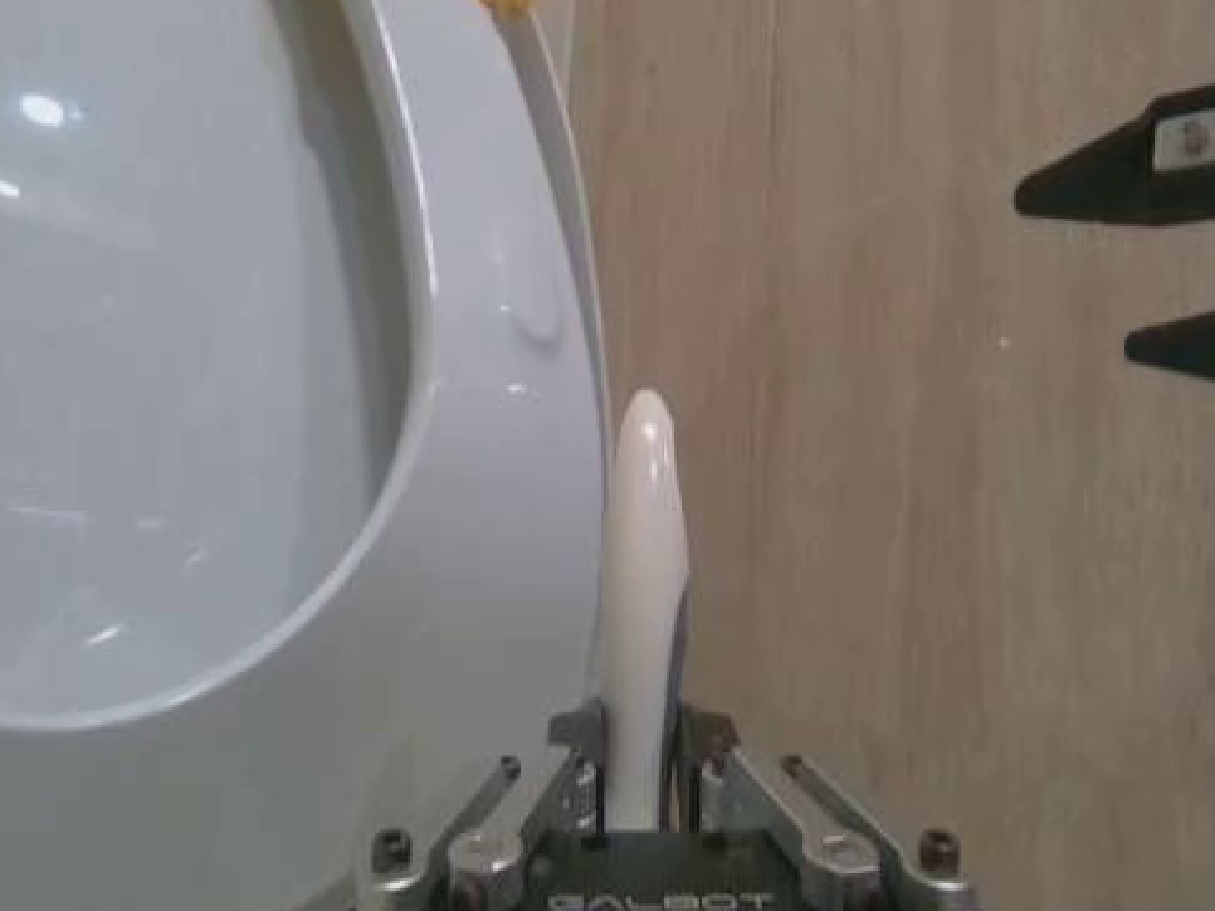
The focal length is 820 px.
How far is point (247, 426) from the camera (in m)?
0.305
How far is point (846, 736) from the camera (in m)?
0.579
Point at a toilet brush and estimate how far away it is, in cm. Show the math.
Pixel: (642, 597)
Endpoints: (603, 609), (688, 614)
Span in pixels = √((688 - 603)² + (614 - 609)²) = 85 px
True span ≈ 2.1 cm
Distance = focal length × true span / span in pixels = 820 × 2.1 / 85 = 20.3 cm
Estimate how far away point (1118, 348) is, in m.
0.497
